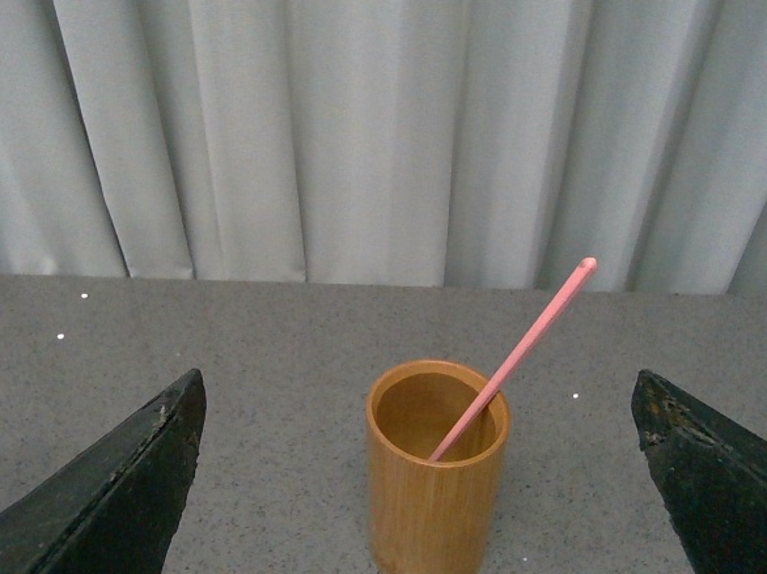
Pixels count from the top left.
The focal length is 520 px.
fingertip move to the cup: 3cm right, 19cm down, 10cm forward
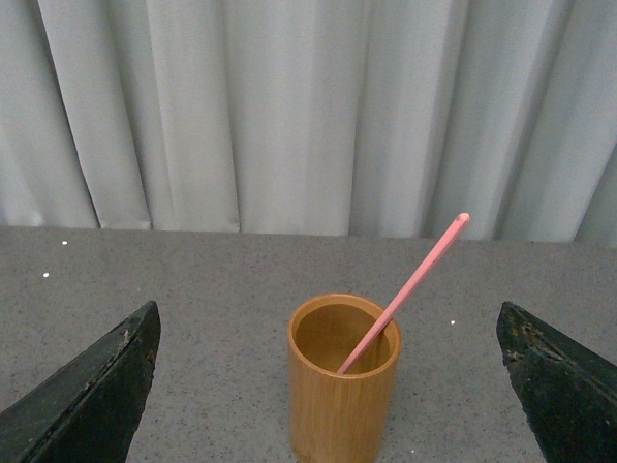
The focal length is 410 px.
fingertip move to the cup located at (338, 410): 3cm right, 19cm down, 10cm forward
